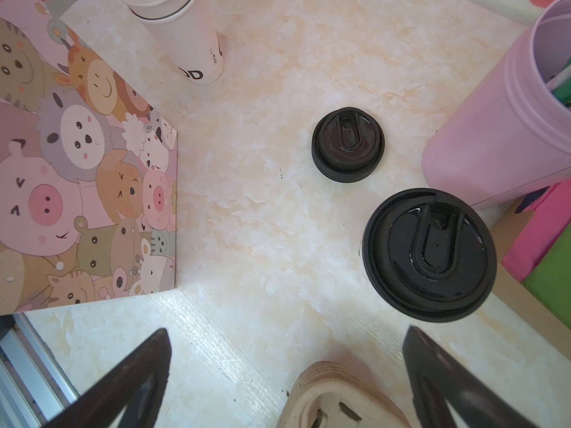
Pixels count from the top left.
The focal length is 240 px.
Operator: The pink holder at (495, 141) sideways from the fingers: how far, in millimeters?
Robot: 171 right
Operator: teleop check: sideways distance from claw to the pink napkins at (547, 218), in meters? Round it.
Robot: 0.26 right
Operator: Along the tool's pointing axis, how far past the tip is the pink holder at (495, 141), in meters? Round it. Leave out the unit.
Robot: 0.14
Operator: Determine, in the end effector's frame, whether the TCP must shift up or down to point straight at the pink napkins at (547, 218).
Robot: down
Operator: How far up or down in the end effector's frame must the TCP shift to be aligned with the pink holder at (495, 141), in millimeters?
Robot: 44 up
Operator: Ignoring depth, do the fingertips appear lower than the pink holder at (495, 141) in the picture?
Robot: yes
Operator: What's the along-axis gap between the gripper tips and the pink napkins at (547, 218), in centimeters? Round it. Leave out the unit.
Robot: 15
